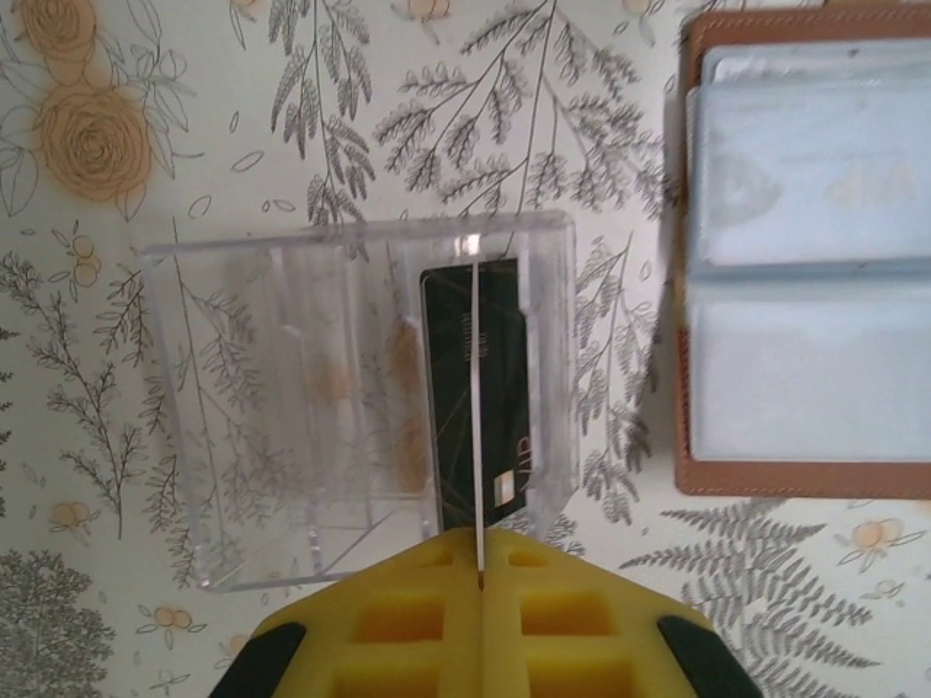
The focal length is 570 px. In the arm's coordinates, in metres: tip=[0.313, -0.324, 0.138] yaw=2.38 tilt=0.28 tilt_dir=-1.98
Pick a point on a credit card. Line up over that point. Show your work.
Credit card: at (504, 393)
Spot straight below the gripper: (504, 412)
Gap right in the picture ~ 0.000 m
Gap up in the picture ~ 0.006 m
Picture right, in the arm's axes = (cos(yaw), sin(yaw)) = (cos(2.38), sin(2.38)) = (-0.724, 0.690)
Picture up, in the arm's axes = (-sin(yaw), cos(yaw)) = (-0.690, -0.724)
Move = gap right * picture right + gap up * picture up = 0.000 * (-0.724, 0.690) + 0.006 * (-0.690, -0.724) = (-0.004, -0.004) m
Target = tip + move = (0.313, -0.324) + (-0.004, -0.004) = (0.309, -0.328) m
Length of the move = sqrt((-0.004)**2 + (-0.004)**2) = 0.006 m
Lined up before moving (within 0.02 m)? 0.006 < 0.02, so yes
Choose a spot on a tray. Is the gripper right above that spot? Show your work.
Tray: at (249, 422)
Spot straight below the gripper: (504, 412)
Gap right in the picture ~ -0.102 m
Gap up in the picture ~ -0.017 m
Picture right, in the arm's axes = (cos(yaw), sin(yaw)) = (cos(2.38), sin(2.38)) = (-0.724, 0.690)
Picture up, in the arm's axes = (-sin(yaw), cos(yaw)) = (-0.690, -0.724)
Move = gap right * picture right + gap up * picture up = -0.102 * (-0.724, 0.690) + (-0.017) * (-0.690, -0.724) = (0.086, -0.058) m
Target = tip + move = (0.313, -0.324) + (0.086, -0.058) = (0.399, -0.382) m
Length of the move = sqrt(0.086**2 + (-0.058)**2) = 0.104 m
Lined up (within 0.02 m)? 0.104 >= 0.02, so no
